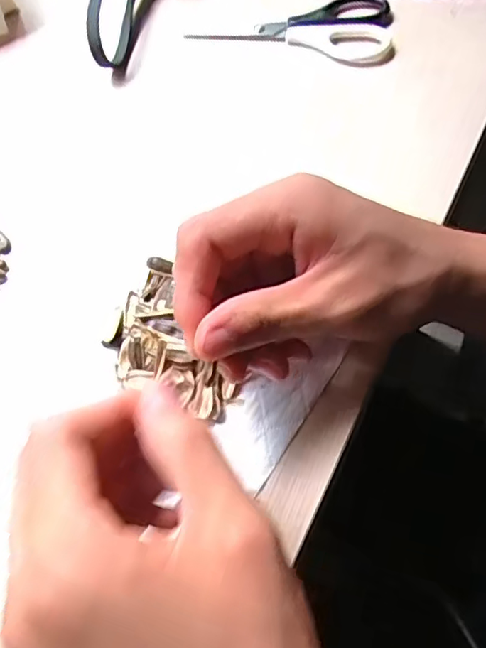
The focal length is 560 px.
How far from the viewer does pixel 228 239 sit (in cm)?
20.4

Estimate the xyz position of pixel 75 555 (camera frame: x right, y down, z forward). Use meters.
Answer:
(-0.041, 0.057, 0.137)

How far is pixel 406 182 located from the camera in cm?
45.3

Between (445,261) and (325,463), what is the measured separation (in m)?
0.101

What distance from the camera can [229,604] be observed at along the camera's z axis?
0.452 ft

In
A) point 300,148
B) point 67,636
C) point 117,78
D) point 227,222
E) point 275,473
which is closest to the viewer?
point 67,636

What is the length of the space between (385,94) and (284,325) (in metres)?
0.235

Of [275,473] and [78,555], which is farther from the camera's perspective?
[275,473]

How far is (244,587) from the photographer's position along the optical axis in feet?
0.461

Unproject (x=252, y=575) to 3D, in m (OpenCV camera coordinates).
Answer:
(0.003, 0.065, 0.142)

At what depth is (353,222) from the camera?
20.6cm

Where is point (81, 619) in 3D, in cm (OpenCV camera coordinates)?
(-3.9, 7.1, 13.4)

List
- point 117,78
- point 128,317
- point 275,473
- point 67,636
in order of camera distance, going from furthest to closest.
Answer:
point 117,78
point 128,317
point 275,473
point 67,636

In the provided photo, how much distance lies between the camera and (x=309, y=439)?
0.247 metres

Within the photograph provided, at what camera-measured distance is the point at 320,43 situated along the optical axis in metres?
0.351

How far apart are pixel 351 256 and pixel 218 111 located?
251mm

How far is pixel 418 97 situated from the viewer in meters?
0.368

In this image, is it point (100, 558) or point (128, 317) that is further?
point (128, 317)

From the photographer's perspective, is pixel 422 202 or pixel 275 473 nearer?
pixel 275 473

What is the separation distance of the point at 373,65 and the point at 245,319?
22.7cm

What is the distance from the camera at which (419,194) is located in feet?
1.529

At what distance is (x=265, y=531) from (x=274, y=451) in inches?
3.72
